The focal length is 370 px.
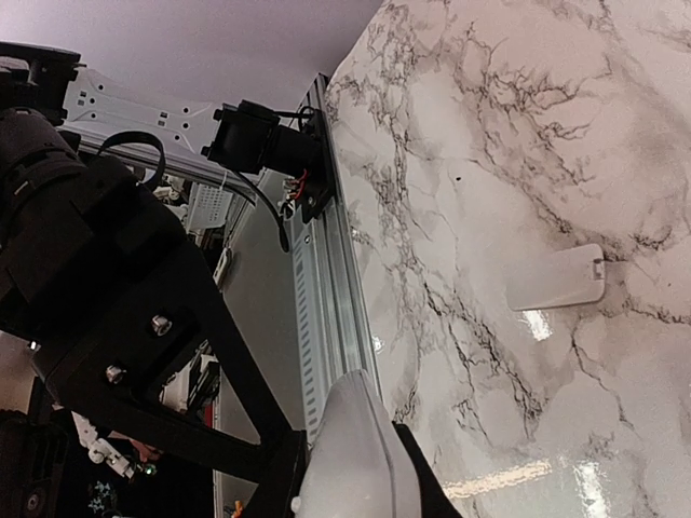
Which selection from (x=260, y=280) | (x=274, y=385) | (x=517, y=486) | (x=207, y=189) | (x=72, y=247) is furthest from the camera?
(x=207, y=189)

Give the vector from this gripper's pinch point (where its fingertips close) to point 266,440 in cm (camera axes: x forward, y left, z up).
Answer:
(1.1, 2.4, -0.6)

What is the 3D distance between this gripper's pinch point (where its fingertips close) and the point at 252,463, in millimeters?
32

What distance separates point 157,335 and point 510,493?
0.596 ft

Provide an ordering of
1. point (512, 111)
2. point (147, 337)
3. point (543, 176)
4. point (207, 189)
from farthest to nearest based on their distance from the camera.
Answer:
point (207, 189) > point (512, 111) > point (543, 176) > point (147, 337)

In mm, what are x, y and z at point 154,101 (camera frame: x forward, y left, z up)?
(364, 207, 176)

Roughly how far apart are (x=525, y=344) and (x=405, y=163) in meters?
0.193

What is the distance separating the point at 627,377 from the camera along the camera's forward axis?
0.120 m

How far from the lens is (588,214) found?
156mm

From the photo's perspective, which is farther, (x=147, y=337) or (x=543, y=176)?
(x=543, y=176)

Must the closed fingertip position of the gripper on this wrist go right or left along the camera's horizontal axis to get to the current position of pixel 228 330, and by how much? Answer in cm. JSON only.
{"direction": "left", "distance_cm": 3.5}

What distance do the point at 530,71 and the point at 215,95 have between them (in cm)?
58.1

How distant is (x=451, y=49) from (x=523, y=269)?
8.53 inches

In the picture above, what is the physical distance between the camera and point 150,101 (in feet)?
1.190

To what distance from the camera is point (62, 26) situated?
1.459 ft

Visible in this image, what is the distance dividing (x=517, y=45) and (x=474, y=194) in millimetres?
119

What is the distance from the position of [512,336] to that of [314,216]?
31.1 cm

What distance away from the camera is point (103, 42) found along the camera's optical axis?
49.6 cm

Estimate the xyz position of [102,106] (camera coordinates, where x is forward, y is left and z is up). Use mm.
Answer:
(340, 266, 170)

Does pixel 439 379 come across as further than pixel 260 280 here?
No

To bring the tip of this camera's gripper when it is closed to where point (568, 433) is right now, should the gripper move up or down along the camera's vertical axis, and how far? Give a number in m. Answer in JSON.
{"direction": "down", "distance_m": 0.031}

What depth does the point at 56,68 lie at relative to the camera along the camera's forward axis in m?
0.296

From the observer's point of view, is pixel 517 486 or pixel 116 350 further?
pixel 517 486

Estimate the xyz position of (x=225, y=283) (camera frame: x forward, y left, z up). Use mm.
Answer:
(845, 262, -63)

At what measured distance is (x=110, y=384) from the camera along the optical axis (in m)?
0.092

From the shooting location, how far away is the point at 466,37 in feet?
0.885

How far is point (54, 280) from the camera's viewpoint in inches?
3.05
